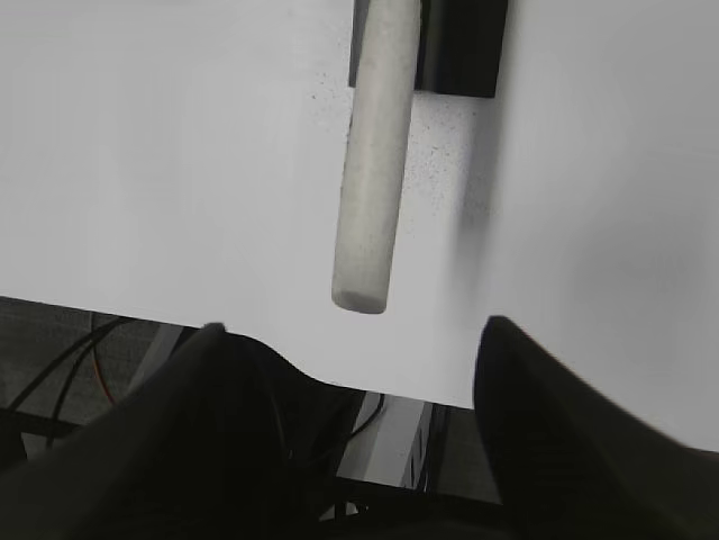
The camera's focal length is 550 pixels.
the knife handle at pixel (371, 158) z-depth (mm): 161
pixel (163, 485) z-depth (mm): 81
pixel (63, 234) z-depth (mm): 357
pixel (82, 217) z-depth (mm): 352
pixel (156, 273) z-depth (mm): 353
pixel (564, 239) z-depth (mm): 304
